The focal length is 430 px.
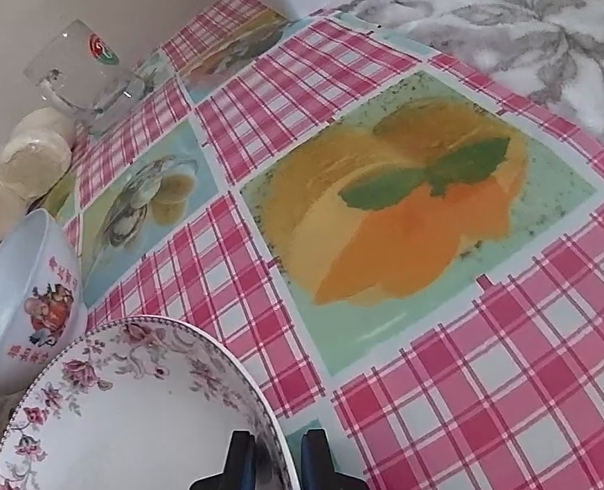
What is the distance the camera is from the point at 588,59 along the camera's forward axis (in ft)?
0.51

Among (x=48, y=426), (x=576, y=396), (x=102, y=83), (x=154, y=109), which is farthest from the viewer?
(x=102, y=83)

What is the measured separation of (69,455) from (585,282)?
21.4 cm

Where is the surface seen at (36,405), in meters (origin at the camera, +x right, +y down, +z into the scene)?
(-0.123, 0.069, 0.158)

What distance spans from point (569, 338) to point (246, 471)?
0.09m

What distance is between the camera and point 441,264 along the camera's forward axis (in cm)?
13.3

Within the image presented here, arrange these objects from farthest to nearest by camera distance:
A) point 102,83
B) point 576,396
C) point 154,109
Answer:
point 102,83, point 154,109, point 576,396

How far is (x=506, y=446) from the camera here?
0.298 ft

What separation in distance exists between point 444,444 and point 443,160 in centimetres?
10.5

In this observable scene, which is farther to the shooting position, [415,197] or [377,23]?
[377,23]

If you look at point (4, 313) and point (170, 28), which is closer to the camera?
point (4, 313)

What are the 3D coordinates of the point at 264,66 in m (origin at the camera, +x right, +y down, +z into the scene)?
(-0.024, -0.130, 0.286)

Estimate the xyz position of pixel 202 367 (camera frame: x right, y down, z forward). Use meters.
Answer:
(-0.034, 0.041, 0.137)

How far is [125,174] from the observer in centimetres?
30.0

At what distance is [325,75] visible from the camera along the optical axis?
238 millimetres

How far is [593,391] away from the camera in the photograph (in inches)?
3.45

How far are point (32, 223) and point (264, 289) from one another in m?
0.16

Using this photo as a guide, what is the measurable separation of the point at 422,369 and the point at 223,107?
0.737 ft

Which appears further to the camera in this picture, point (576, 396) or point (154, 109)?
point (154, 109)

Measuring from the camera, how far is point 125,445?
148mm

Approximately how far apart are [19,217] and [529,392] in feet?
1.59

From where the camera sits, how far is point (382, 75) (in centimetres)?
21.1

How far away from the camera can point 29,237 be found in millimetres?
222
